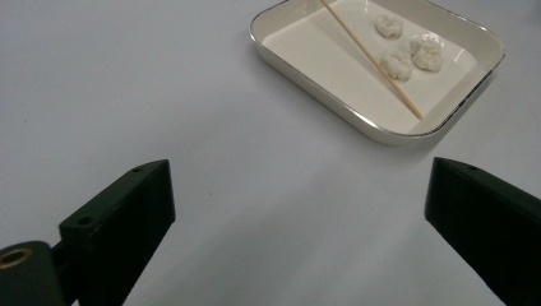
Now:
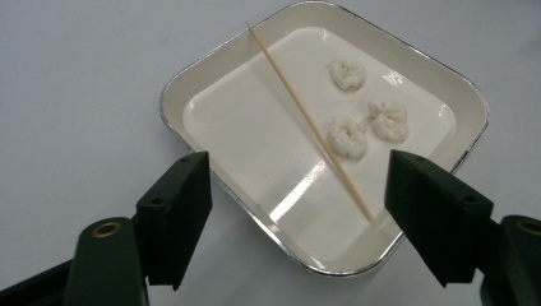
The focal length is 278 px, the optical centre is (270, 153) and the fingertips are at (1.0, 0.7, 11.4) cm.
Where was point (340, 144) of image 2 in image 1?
[392, 66]
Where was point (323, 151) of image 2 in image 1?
[378, 74]
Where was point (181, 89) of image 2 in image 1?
[264, 25]
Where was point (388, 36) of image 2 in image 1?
[420, 0]
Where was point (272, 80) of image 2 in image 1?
[329, 29]
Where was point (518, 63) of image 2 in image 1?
[519, 27]
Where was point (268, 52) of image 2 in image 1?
[330, 7]
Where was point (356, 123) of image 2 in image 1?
[403, 53]
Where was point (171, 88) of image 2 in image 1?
[257, 21]
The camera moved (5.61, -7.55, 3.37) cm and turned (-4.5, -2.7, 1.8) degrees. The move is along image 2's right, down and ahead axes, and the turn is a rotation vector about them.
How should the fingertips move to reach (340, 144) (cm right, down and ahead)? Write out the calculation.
Match in image 1: (392, 66)
Lens distortion: small
Corrected for the turn = (392, 66) rotated by (4.5, 2.7, -1.8) degrees = (409, 35)
Parallax in y = 35 - 144 = -109 px
Pixels from centre = 35 - 153 = -118 px
Depth = (focal length × move down - pixels from centre × move ahead) / parallax = (278 × (-7.55) - (-118) × 3.37) / (-109) = (-2098.9 - (-397.66)) / (-109) = -1701.24 / (-109) = 15.6 cm
Right of the camera = (x - centre x) × depth / focal length = (340 - 270) × 15.6 / 278 = 3.9 cm
Down from the camera = (y - centre y) × depth / focal length = (144 - 153) × 15.6 / 278 = -0.5 cm
From the fingertips = (right, down, depth) - fingertips = (3.9, -0.5, 15.6) - (1.0, 0.7, 11.4) = (2.9, -1.2, 4.2) cm
Is that point where the fingertips would close? no
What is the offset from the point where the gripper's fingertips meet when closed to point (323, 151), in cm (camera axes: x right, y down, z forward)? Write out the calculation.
Match in image 1: (378, 74)
Lens distortion: small
Corrected for the turn = (378, 74) rotated by (4.5, 2.7, -1.8) degrees = (394, 44)
Parallax in y = 44 - 151 = -107 px
Pixels from centre = 44 - 153 = -109 px
Depth = (focal length × move down - pixels from centre × move ahead) / parallax = (278 × (-7.55) - (-109) × 3.37) / (-107) = (-2098.9 - (-367.33)) / (-107) = -1731.57 / (-107) = 16.2 cm
Right of the camera = (x - centre x) × depth / focal length = (323 - 270) × 16.2 / 278 = 3.1 cm
Down from the camera = (y - centre y) × depth / focal length = (151 - 153) × 16.2 / 278 = -0.1 cm
From the fingertips = (right, down, depth) - fingertips = (3.1, -0.1, 16.2) - (1.0, 0.7, 11.4) = (2.1, -0.8, 4.8) cm
Is that point where the fingertips would close? no
